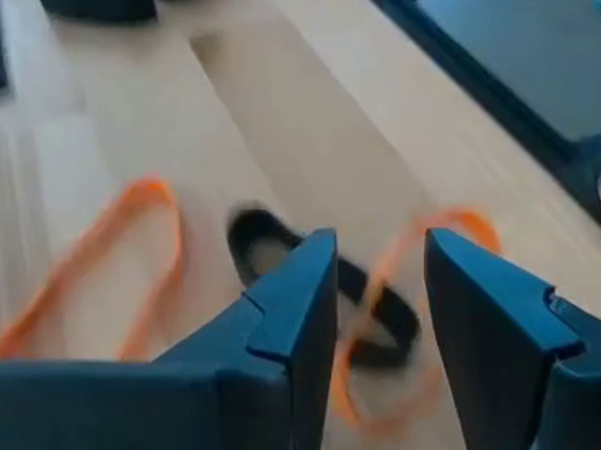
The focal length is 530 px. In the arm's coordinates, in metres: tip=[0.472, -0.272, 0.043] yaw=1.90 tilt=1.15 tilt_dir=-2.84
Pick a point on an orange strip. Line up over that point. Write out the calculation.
Orange strip: pixel (148, 194)
Going straight down, the gripper lands at: (372, 321)
Offset right in the picture ≈ -0.069 m
Offset up in the picture ≈ 0.052 m
Picture right, in the arm's axes = (cos(yaw), sin(yaw)) = (cos(1.90), sin(1.90)) = (-0.323, 0.946)
Picture up, in the arm's axes = (-sin(yaw), cos(yaw)) = (-0.946, -0.323)
Move = offset right × picture right + offset up × picture up = -0.069 × (-0.323, 0.946) + 0.052 × (-0.946, -0.323) = (-0.027, -0.082) m
Goal = tip + move = (0.472, -0.272) + (-0.027, -0.082) = (0.445, -0.354) m
Distance to move = √((-0.027)² + (-0.082)²) = 0.086 m
Lined up before moving (within 0.02 m)? 0.086 ≥ 0.02, so no
